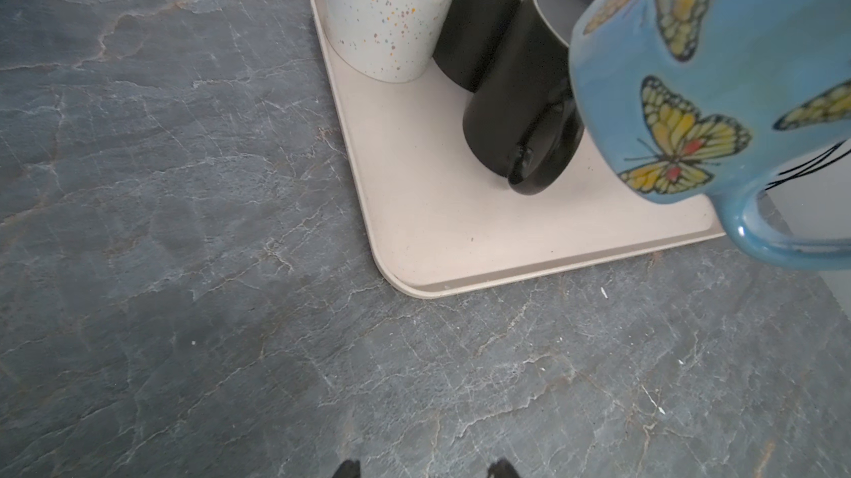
Rotate the picture so its right edge becomes the top. Is the white speckled mug seen at <388, 8> now above or below the matte black cylindrical mug seen at <523, 124>?
Answer:
below
Which side of the matte black cylindrical mug seen at <523, 124> needs a block so the tall blue mug seen at <729, 71> can't slide sideways into it, left or right, from the camera's view?
Answer:
right
If a photographer sorted just the tall blue mug seen at <729, 71> and the white speckled mug seen at <388, 8> into near and far layers, would the white speckled mug seen at <388, 8> go in the foreground or the background?
Answer:
the background
